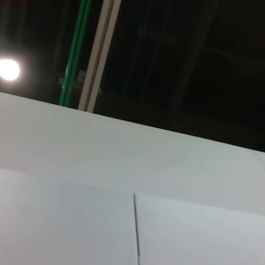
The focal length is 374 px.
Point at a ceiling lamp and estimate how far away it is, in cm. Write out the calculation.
Position in the image: (7, 68)
Edges: (7, 58), (7, 80)
Size in the image = 80 - 58 = 22 px
Physical size: about 13.5 cm
Distance = focal length * physical size / size in the image = 374 * 13.5 / 22 = 229.5 cm
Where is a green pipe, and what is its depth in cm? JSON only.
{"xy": [79, 43], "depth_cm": 222.5}
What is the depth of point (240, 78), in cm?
246.6
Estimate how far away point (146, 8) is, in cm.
216.1
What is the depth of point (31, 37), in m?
2.18
